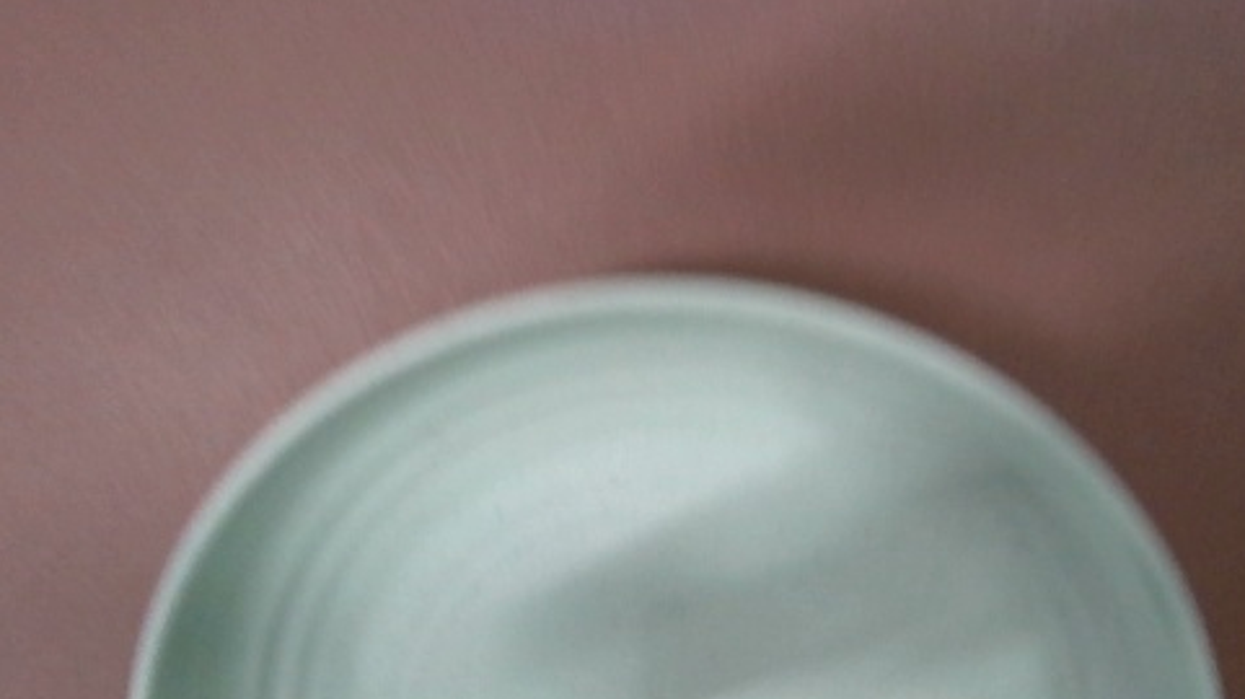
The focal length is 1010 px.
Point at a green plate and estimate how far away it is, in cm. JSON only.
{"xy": [663, 565], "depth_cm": 19.4}
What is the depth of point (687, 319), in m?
0.163
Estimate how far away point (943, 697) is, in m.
0.199
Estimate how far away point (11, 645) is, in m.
0.205
